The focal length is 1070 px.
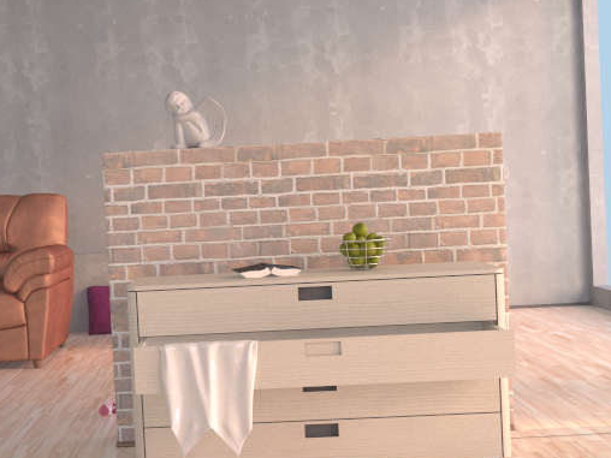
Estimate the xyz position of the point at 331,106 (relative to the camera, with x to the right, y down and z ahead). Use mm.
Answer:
(175, -850, 7454)

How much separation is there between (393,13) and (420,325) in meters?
4.34

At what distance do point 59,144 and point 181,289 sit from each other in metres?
4.28

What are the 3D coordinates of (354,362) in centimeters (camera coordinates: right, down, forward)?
(14, 39, 316)

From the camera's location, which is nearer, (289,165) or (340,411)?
(340,411)

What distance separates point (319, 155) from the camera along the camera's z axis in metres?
3.80

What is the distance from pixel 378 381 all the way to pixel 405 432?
31 cm

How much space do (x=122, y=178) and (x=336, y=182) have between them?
0.76m

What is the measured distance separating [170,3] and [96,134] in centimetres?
104

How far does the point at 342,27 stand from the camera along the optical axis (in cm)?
744

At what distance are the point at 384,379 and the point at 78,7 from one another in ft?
16.2

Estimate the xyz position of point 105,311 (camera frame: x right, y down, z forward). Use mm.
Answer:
(-1337, 556, 7041)

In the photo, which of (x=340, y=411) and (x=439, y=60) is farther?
(x=439, y=60)

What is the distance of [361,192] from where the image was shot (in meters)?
3.81

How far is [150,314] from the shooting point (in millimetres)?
3321

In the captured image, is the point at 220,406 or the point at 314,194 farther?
the point at 314,194

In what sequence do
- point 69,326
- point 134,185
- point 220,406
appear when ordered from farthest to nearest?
point 69,326, point 134,185, point 220,406

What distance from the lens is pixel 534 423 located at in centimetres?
396

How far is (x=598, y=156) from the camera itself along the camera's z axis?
7.50m

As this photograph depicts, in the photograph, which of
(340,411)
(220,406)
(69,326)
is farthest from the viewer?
(69,326)

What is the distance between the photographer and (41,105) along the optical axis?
24.0 feet

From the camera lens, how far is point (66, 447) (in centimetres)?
379

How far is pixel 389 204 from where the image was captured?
382cm
